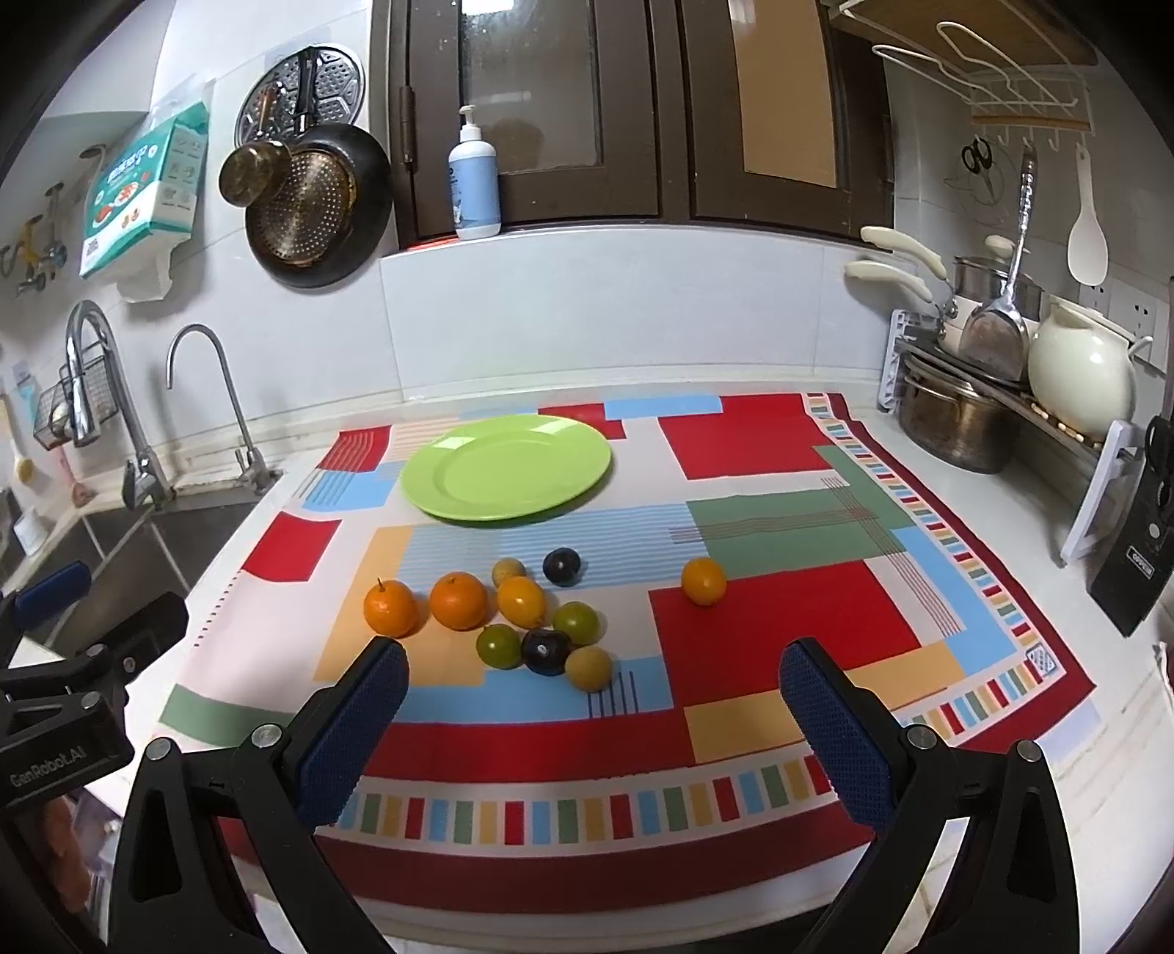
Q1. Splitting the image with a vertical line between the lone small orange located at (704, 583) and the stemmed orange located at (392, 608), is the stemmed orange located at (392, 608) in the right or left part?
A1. Left.

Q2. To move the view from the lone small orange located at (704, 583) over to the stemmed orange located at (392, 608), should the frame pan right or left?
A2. Left.

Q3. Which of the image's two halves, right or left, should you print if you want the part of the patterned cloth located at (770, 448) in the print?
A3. Right.

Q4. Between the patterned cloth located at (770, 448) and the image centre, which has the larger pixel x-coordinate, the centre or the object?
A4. The object.

